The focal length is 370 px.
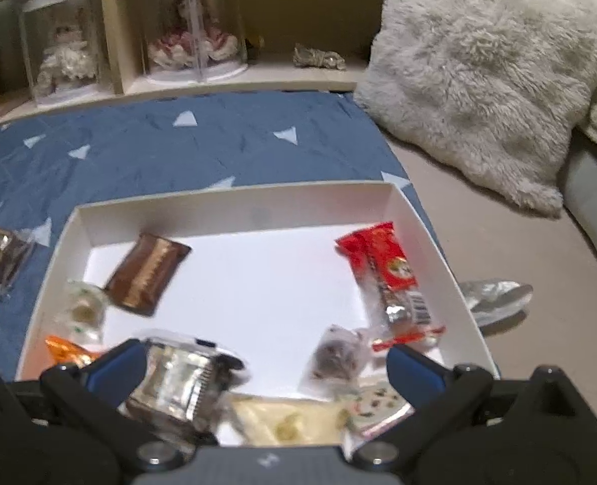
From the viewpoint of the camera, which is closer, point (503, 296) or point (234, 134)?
point (503, 296)

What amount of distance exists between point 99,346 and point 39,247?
0.503ft

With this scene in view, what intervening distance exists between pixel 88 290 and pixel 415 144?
0.462 m

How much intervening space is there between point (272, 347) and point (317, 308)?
54mm

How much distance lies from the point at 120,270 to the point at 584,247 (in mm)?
585

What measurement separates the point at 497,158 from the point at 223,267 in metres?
0.374

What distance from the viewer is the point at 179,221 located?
350 mm

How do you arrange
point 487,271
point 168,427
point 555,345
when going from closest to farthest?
1. point 168,427
2. point 555,345
3. point 487,271

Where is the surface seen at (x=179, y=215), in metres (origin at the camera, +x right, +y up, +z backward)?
(-0.114, 0.026, -0.346)

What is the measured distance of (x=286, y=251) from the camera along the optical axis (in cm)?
35.6

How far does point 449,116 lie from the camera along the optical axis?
1.481 feet

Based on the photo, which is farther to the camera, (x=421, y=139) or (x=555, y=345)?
(x=421, y=139)

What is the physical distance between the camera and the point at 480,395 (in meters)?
0.076

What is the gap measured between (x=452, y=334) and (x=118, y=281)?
0.282m

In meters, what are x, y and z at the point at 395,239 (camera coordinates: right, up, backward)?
(0.089, 0.003, -0.337)

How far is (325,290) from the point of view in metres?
0.325

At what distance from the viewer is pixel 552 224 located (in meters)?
0.449

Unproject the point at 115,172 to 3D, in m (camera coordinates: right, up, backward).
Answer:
(-0.224, 0.089, -0.419)

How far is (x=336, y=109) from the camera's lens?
0.549 metres

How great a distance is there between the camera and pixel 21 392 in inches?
2.74

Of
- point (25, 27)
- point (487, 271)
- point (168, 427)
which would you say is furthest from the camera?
point (25, 27)

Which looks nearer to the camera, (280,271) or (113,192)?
(280,271)

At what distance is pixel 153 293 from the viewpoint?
0.296 meters
